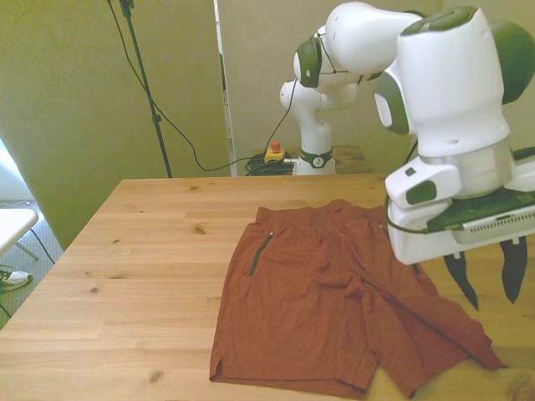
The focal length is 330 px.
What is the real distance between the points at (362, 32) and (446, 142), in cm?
30.9
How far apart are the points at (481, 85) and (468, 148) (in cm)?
5.8
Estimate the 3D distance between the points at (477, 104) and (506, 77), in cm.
11.1
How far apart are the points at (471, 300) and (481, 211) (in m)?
0.120
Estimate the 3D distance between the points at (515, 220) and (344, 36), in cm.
39.0
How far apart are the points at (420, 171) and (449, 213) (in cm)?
6.3
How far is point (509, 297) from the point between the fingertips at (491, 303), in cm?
2.1
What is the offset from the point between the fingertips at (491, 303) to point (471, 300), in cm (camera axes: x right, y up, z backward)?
-3.2, 0.7, 0.9
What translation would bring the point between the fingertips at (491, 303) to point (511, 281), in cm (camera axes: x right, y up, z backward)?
0.6, 3.4, 2.5
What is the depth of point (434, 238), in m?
0.380
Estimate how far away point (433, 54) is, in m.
0.303
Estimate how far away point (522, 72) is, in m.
0.368
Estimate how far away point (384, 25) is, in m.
0.531
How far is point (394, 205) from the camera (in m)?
0.378
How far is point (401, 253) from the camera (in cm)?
39.1
